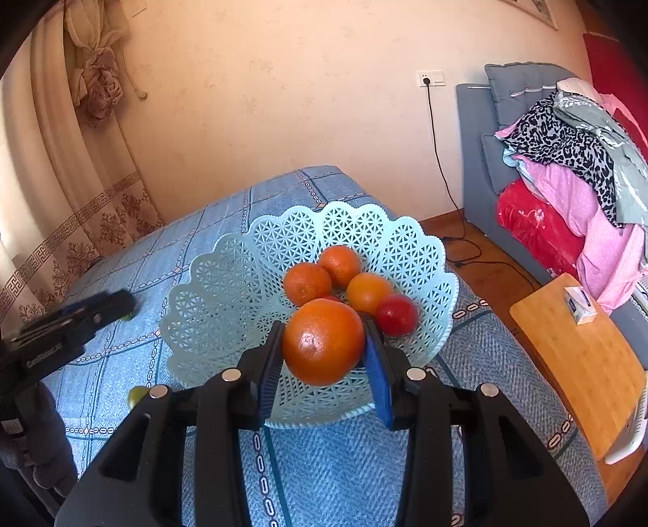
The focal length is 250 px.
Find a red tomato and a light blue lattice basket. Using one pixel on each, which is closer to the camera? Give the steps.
Red tomato: pixel (397, 315), depth ≈ 14.8 cm
Light blue lattice basket: pixel (226, 307), depth ≈ 21.1 cm
Comparison: 14.8 < 21.1
Answer: red tomato
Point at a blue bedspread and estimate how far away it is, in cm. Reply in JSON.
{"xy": [344, 466], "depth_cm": 10.8}
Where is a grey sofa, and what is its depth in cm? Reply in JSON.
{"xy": [478, 162], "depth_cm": 109.0}
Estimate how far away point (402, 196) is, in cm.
130.8
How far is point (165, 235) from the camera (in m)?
0.506
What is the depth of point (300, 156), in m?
1.096
